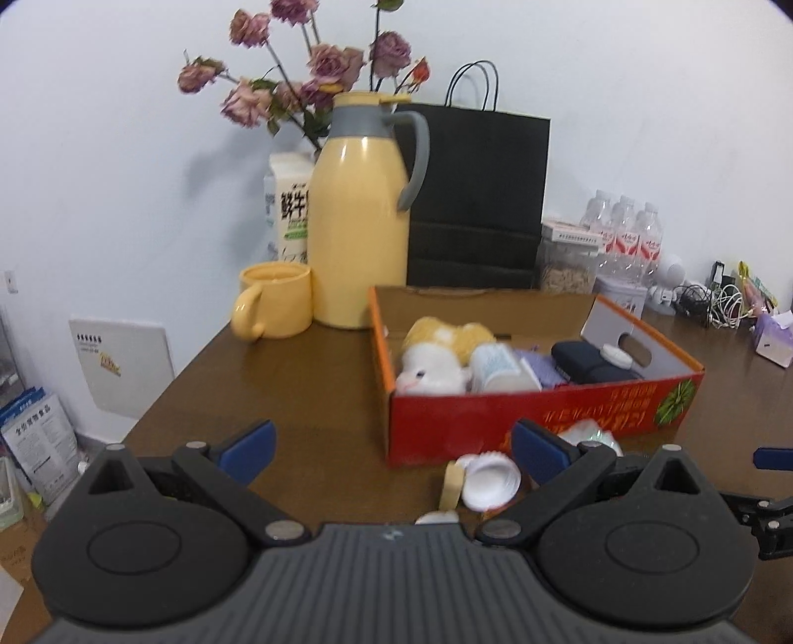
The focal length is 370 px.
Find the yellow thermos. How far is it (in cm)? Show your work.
Location: (362, 223)
Edge pixels: (308, 200), (409, 219)
Span in the image = sqrt((409 - 308)^2 + (219 - 200)^2) = 103 px
True span ≈ 13.2 cm
Distance from the camera = focal length * true span / span in the image = 370 * 13.2 / 103 = 47.4 cm
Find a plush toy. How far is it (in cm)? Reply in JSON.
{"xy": [436, 357], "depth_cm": 32.9}
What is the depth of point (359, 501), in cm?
23.9
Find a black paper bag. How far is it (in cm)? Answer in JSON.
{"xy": [476, 198], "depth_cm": 55.9}
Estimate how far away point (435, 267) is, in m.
0.60
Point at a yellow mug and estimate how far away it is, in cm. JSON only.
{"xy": [275, 300], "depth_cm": 43.7}
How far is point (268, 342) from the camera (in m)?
0.45
